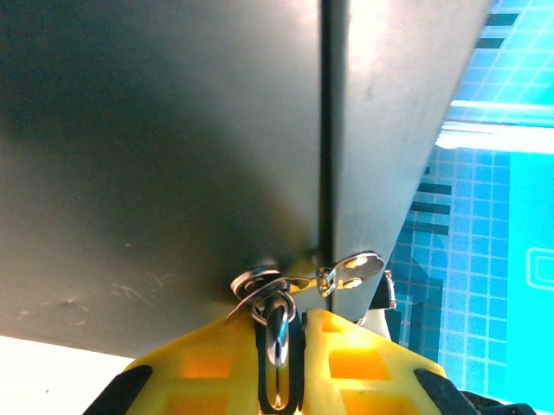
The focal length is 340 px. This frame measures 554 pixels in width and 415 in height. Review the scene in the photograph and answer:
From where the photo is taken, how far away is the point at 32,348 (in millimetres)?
133

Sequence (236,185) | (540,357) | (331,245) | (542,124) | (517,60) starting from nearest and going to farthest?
(236,185) → (331,245) → (517,60) → (540,357) → (542,124)

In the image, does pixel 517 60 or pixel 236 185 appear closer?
pixel 236 185

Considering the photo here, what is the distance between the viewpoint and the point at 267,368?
0.068 metres

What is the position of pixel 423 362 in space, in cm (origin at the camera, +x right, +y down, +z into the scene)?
(2.8, 3.0, 6.4)

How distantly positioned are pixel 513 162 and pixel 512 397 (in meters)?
0.438

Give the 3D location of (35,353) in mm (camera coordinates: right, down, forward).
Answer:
(-98, 59, 134)

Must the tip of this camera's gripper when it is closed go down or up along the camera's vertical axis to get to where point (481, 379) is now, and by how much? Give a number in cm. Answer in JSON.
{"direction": "down", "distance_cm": 26.7}

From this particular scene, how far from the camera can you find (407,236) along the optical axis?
68.0cm

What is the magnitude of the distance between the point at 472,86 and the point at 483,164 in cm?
17.8

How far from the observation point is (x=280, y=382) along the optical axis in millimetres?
67

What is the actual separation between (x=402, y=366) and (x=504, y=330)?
68.4 cm

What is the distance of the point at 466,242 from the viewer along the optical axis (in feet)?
2.147

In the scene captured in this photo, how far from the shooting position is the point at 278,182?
0.204 feet

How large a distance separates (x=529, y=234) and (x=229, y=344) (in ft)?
2.454

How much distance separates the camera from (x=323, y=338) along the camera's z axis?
73 mm

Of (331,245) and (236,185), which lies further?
(331,245)

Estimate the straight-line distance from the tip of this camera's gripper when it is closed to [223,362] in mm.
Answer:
28

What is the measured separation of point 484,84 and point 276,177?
672 millimetres

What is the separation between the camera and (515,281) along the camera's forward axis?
0.616 meters

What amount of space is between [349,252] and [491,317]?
665mm

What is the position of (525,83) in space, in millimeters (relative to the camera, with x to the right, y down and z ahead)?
(421, -209, 563)

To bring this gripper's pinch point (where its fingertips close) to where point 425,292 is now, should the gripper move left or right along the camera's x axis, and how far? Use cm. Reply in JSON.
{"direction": "right", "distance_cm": 28.3}

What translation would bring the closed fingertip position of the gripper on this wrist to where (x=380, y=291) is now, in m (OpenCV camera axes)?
(0.062, 0.018, 0.112)

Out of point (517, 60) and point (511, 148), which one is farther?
point (511, 148)

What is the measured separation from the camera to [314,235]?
3.10 inches

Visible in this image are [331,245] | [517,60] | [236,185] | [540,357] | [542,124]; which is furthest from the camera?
[542,124]
